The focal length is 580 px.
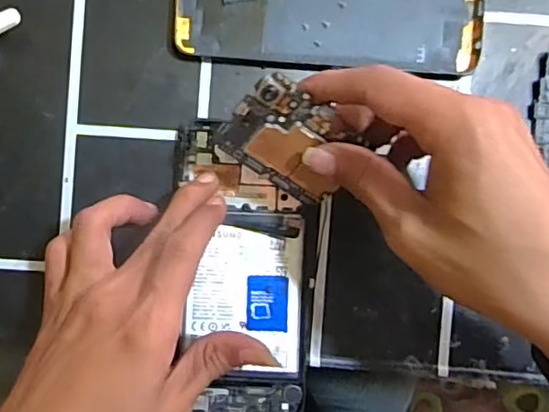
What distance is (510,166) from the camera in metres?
0.227

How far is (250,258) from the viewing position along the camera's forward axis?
1.017ft

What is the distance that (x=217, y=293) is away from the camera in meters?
0.306

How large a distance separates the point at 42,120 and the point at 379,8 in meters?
0.192

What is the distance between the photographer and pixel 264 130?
27.4 cm

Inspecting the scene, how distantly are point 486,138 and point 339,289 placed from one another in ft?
0.432

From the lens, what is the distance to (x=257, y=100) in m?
0.265

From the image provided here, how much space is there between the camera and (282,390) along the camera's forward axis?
1.027 feet

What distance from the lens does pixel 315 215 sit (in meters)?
0.325

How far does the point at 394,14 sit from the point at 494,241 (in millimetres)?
159

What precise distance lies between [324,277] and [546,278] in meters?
0.122

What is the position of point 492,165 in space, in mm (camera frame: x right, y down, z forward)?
(74, -14, 224)

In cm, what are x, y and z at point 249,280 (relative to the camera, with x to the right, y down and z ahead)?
(-1.5, 4.0, 30.9)

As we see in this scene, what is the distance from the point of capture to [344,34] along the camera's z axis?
326 millimetres

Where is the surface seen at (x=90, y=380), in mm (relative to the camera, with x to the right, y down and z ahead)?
(-78, 74, 231)

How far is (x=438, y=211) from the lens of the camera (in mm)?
239

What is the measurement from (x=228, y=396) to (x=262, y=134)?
0.141 m

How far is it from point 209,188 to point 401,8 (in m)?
0.144
